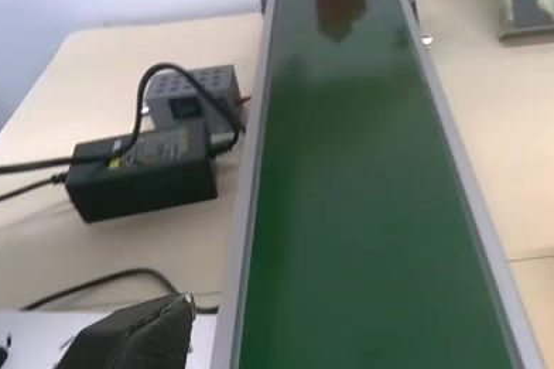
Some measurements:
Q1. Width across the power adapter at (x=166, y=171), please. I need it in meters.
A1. 0.043 m

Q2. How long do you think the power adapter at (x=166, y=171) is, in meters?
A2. 0.091 m

